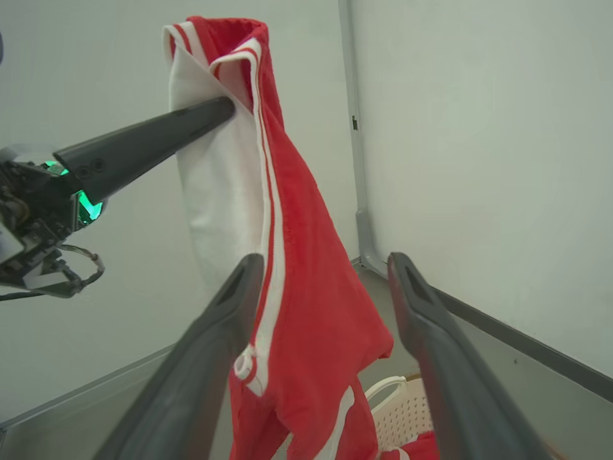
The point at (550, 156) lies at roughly 0.486 meters from the camera.
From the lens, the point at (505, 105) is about 0.530 meters away.
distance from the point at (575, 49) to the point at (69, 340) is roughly 1.039 meters
